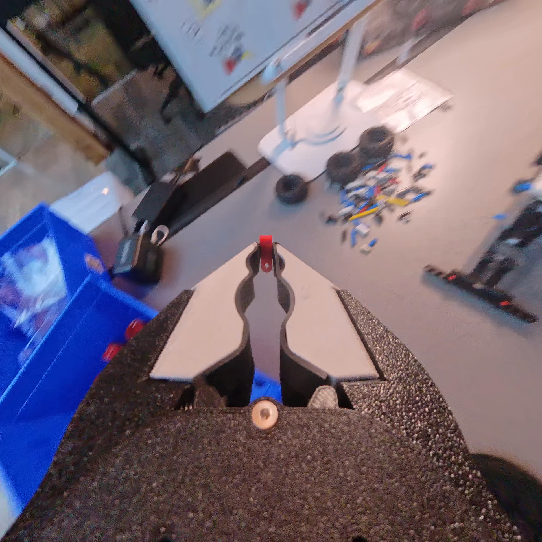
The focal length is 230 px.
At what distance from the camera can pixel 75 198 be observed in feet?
3.609

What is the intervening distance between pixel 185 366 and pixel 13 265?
571 mm

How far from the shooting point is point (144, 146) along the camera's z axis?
1986 mm

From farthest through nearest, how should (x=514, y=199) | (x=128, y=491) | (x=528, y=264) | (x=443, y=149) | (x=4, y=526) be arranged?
(x=4, y=526), (x=443, y=149), (x=514, y=199), (x=528, y=264), (x=128, y=491)

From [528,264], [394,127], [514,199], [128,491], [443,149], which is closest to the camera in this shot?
[128,491]

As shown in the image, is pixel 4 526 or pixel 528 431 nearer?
pixel 528 431

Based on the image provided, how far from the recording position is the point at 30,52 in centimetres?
119.4

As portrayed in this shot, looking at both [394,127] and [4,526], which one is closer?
[394,127]

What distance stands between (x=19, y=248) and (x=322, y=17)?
2.104 ft

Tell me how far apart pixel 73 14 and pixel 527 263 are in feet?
17.591

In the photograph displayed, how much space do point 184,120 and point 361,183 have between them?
2176 millimetres

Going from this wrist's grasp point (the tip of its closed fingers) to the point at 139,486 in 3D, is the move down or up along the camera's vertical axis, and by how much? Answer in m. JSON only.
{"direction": "down", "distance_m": 0.054}

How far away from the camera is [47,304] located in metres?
0.378

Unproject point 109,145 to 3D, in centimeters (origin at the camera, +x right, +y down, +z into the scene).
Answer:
(-153.5, -119.2, 216.0)

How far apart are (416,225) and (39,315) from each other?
1.996ft

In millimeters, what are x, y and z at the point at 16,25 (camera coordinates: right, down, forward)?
(-2693, -2597, 2409)

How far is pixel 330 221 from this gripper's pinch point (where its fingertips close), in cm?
22.0

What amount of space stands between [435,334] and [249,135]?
1.599ft

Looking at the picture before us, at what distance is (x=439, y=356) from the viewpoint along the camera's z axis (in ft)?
0.794

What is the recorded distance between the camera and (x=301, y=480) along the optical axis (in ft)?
0.140

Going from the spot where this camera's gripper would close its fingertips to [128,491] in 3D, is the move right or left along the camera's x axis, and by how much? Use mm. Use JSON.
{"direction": "left", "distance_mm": 26}

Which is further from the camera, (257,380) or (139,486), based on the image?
(257,380)

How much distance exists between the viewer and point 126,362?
67 mm

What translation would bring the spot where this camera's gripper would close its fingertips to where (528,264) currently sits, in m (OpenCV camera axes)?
(0.282, 0.007, 0.096)

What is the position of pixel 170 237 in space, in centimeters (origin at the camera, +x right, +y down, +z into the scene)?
(-19.4, -6.4, 44.0)

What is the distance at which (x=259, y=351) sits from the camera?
0.991 feet

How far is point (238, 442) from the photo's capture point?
0.156 feet
